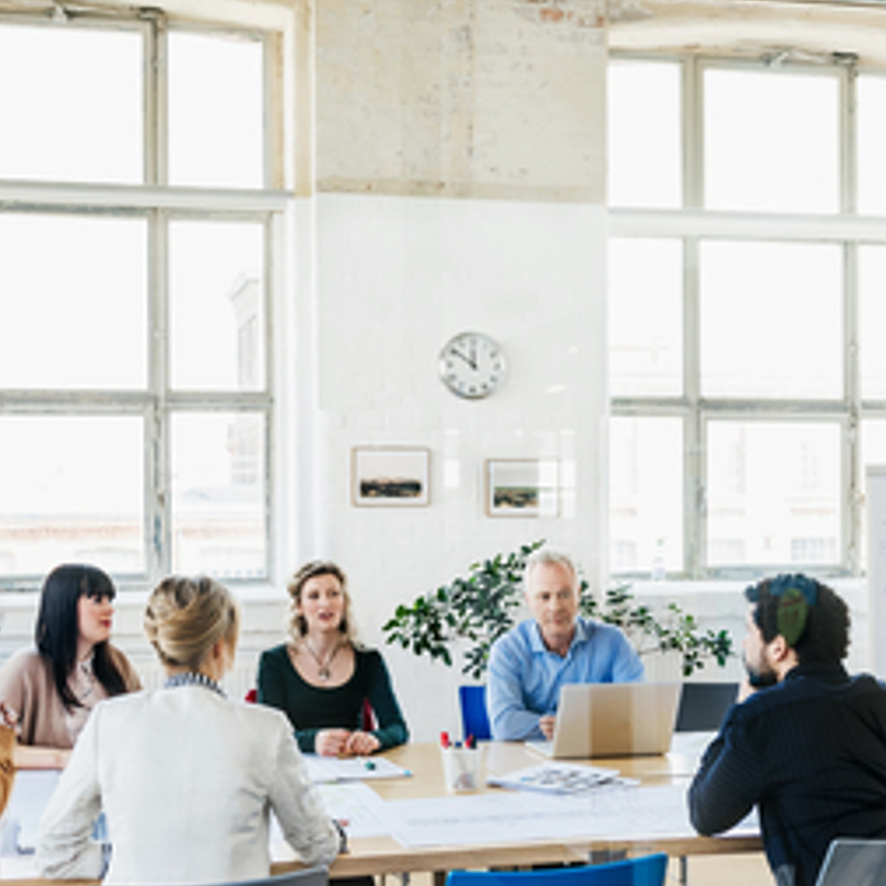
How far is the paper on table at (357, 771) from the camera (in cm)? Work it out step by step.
Edge pixels: (305, 770), (411, 772)
Actual span ≈ 29.4 cm
Apparent span = √((411 - 305)² + (772 - 770)²) = 106 px
Focal length ≈ 1460 px
Distance = focal length · actual span / apparent span = 1460 · 29.4 / 106 = 404.9 cm
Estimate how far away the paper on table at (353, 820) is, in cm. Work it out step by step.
Edge pixels: (268, 846), (393, 816)
Actual span ≈ 31.3 cm
Apparent span = √((393 - 268)² + (846 - 816)²) = 129 px
Distance = focal length · actual span / apparent span = 1460 · 31.3 / 129 = 354.2 cm
